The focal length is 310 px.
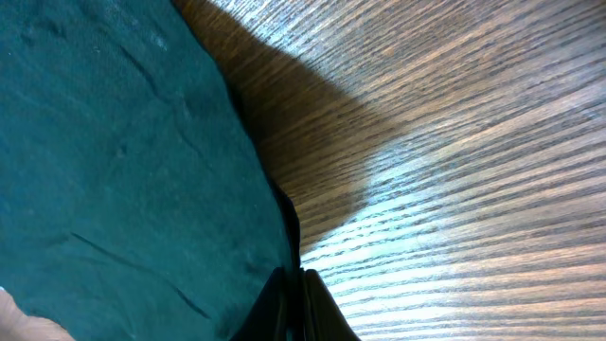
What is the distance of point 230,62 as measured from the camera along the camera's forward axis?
10.0 cm

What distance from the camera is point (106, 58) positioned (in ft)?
0.374

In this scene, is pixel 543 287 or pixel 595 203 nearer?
pixel 595 203

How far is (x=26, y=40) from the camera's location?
0.406ft

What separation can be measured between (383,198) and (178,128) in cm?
8.2

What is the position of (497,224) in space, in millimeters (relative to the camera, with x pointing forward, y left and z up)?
(99, -64, -18)

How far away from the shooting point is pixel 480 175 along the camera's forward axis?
92mm

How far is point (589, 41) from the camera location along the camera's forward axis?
0.218 ft

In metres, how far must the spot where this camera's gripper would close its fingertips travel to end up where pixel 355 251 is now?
0.043

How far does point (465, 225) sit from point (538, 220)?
0.020m

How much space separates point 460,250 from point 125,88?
14.0cm

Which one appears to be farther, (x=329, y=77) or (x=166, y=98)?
(x=166, y=98)

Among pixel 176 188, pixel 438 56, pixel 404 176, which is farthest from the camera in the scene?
pixel 176 188

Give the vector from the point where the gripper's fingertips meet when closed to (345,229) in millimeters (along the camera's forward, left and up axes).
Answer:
(30, -19, 10)

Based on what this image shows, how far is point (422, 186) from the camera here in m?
0.101

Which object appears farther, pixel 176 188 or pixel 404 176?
pixel 176 188

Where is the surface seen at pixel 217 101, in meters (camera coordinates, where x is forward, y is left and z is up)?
(0.108, 0.029, 0.024)

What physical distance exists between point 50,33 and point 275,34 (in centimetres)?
9.4

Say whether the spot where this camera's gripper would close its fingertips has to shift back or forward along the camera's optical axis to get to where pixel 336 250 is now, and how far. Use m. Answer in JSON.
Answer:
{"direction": "forward", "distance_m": 0.039}

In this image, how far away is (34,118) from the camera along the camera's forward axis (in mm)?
151

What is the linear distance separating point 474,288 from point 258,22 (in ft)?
0.405

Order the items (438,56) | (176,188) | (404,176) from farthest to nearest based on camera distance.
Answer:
1. (176,188)
2. (404,176)
3. (438,56)

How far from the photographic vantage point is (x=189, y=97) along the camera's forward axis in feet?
0.361

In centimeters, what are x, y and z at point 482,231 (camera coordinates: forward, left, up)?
(10.3, -6.1, -2.1)

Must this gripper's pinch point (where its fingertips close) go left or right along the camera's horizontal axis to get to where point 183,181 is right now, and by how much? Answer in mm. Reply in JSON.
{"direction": "left", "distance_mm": 51}

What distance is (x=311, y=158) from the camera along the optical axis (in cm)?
11.1

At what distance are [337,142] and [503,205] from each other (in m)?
0.055
